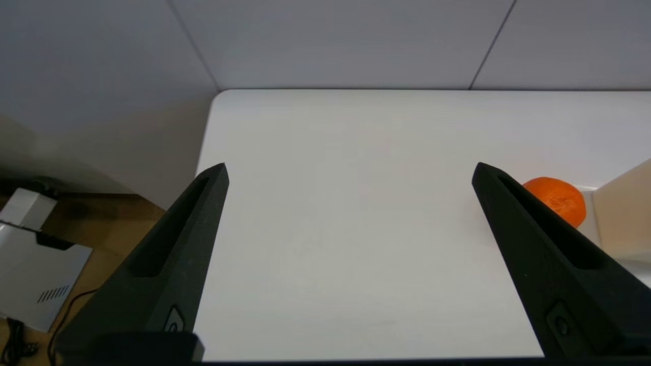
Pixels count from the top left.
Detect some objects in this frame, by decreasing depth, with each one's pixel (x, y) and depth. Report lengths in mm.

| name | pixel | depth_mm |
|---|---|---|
| beige box | [618, 220] | 389 |
| orange fruit | [563, 198] | 366 |

